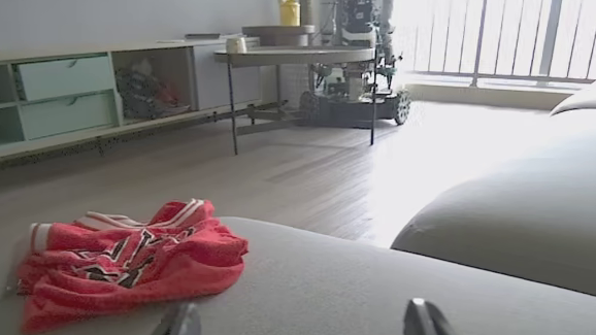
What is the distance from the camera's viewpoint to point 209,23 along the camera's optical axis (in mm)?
3088

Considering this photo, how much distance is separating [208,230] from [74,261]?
0.12 meters

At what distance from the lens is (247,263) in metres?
0.49

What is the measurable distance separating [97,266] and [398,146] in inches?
85.79

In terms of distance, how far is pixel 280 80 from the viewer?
3.11 meters

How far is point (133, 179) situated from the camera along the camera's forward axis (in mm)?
2119

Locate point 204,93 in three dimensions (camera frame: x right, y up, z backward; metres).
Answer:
(-0.471, 0.370, -2.666)

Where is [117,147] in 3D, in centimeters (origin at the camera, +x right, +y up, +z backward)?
(-92.2, 9.5, -263.8)

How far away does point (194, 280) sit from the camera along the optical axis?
42.4 cm

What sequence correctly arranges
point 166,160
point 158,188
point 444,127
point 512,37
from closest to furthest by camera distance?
1. point 158,188
2. point 166,160
3. point 444,127
4. point 512,37

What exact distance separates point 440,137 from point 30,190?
1.92 metres

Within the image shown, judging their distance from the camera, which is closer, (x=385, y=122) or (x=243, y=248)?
(x=243, y=248)

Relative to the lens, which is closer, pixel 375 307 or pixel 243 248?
pixel 375 307

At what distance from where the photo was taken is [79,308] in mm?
398

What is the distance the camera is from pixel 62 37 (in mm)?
2414

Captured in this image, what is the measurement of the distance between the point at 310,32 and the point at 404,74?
46.83 inches

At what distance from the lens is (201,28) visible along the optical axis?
10.018 ft

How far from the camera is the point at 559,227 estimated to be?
0.64 meters

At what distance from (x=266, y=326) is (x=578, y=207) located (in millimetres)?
505

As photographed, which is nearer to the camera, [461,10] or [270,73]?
[270,73]

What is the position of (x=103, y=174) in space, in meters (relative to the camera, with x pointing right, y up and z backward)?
(-0.828, -0.034, -2.192)

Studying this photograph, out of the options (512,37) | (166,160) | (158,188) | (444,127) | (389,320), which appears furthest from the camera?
(512,37)

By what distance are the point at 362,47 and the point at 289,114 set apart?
0.75 meters
